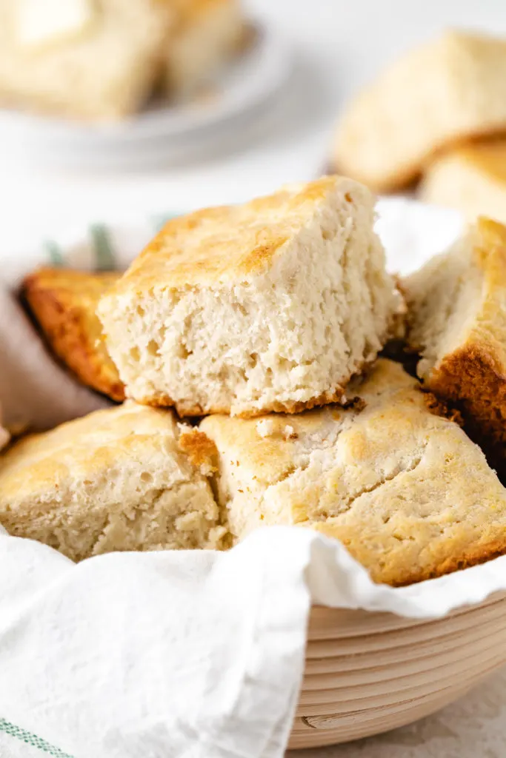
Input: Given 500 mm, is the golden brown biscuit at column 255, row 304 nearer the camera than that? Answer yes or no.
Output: Yes.
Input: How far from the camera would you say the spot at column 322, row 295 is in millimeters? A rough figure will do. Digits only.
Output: 332
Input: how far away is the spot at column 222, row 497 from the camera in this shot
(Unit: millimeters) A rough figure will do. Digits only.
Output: 330
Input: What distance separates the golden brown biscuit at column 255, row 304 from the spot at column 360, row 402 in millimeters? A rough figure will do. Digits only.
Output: 39
